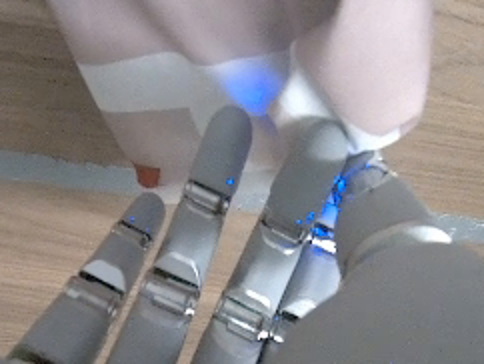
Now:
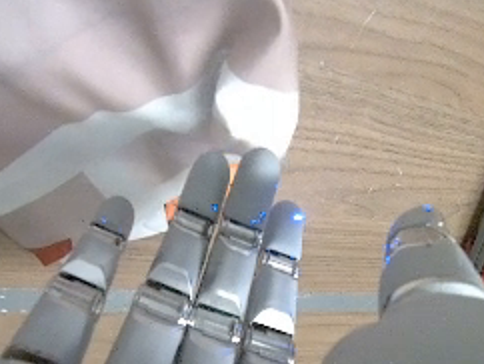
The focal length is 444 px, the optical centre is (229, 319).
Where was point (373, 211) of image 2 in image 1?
out of view
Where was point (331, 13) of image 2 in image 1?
out of view
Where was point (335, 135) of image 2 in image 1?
out of view
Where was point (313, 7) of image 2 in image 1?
out of view
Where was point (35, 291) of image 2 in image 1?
hidden
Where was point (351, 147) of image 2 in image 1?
out of view
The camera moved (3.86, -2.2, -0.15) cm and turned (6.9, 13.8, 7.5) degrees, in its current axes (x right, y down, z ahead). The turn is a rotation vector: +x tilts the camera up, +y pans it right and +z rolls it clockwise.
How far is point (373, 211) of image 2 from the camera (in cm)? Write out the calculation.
In image 1: out of view, so can't triangulate
Estimated depth ≈ 31.7 cm
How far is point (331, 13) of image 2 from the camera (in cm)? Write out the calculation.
In image 1: out of view, so can't triangulate
Estimated depth ≈ 21.9 cm
